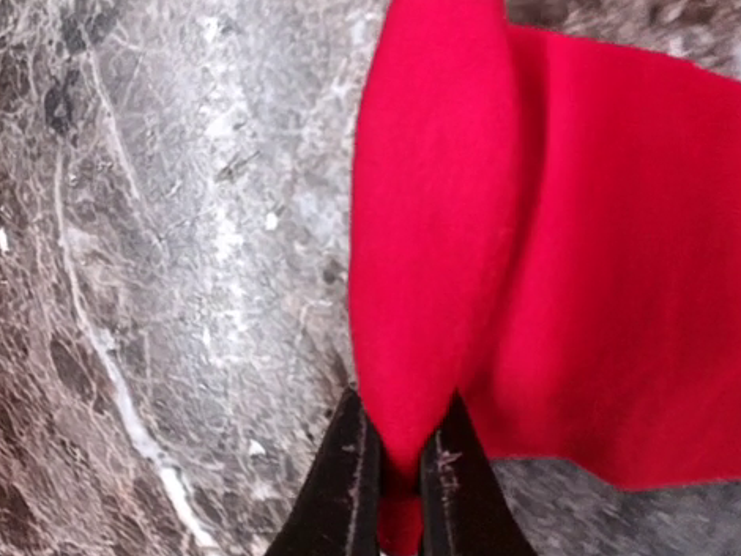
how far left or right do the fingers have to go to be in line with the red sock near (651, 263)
right: 0.042 m
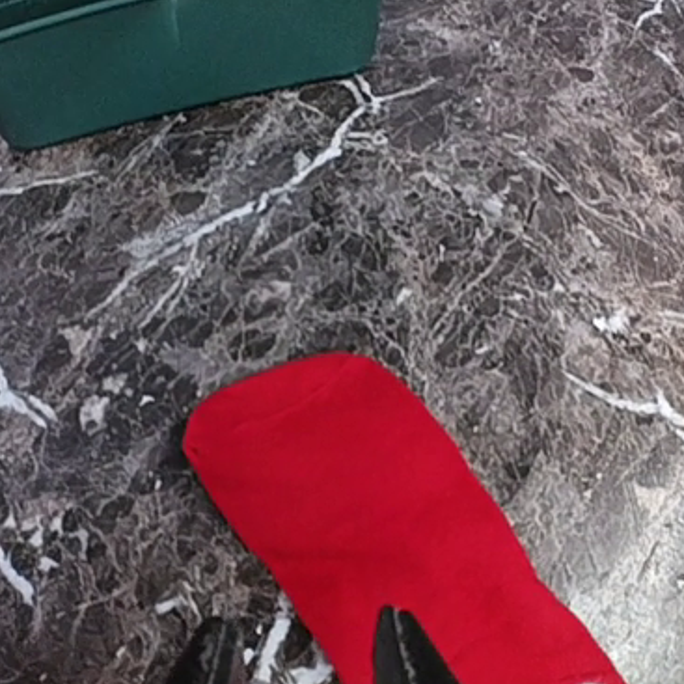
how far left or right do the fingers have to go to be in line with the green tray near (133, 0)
left: 0.074 m
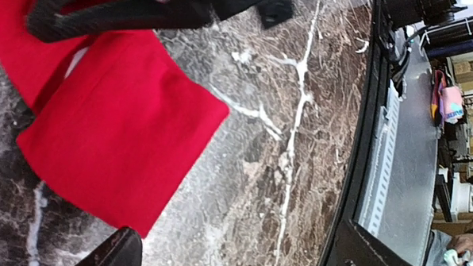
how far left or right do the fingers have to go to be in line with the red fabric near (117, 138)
left: 0.054 m
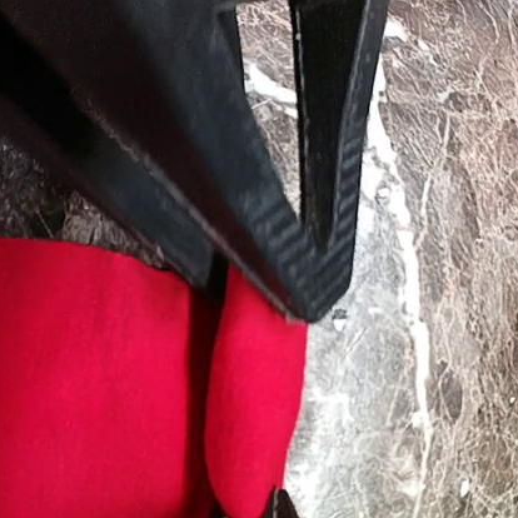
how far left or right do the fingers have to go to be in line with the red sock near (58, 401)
left: 0.045 m
